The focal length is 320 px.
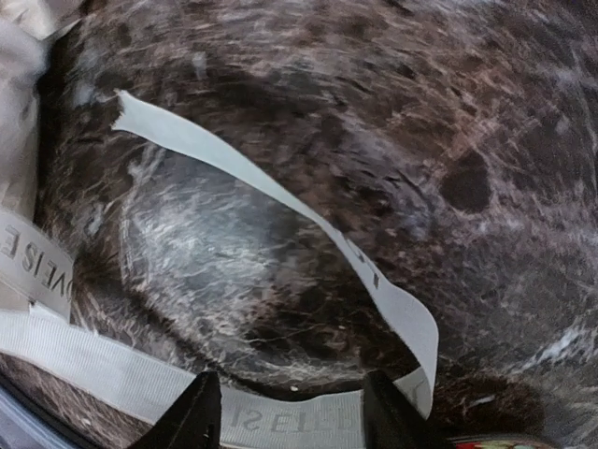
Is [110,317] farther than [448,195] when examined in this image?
Yes

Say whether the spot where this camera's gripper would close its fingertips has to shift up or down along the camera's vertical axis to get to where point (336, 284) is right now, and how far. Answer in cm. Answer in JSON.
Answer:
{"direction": "up", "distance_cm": 3.4}

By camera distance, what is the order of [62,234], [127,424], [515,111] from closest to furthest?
[515,111] < [62,234] < [127,424]

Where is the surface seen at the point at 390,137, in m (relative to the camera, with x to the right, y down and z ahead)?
(0.027, -0.024, 0.081)

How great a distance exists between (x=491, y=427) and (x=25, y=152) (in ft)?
0.718

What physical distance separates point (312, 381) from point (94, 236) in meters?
0.103

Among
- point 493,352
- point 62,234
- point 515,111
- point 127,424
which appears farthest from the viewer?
point 127,424

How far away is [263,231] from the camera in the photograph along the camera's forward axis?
9.7cm

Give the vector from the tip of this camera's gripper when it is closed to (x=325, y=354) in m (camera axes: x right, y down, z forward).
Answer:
(0.012, -0.007, 0.012)

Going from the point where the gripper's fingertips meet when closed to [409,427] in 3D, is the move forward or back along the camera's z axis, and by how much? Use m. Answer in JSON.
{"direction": "back", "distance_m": 0.033}

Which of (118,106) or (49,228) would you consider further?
(49,228)

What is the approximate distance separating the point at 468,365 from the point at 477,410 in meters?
0.029

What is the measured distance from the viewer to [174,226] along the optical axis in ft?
0.337

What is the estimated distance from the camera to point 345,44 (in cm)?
7.6

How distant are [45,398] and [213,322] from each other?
21.6 centimetres

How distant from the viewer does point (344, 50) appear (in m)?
0.076

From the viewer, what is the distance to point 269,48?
0.080m

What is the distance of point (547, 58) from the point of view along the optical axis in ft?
0.207

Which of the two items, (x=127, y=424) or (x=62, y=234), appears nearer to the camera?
(x=62, y=234)

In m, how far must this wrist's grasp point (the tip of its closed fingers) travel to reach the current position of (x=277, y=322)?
0.023

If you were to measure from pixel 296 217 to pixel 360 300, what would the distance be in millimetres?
33

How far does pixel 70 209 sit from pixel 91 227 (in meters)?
0.014

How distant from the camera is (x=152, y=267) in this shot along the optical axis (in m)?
0.110

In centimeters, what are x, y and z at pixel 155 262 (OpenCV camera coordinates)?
(-4.9, 1.3, 10.9)

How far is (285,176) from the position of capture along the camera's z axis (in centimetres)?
9.0

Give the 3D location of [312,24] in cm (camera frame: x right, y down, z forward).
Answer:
(0.6, -5.5, 7.6)

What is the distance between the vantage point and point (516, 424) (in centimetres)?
10.0
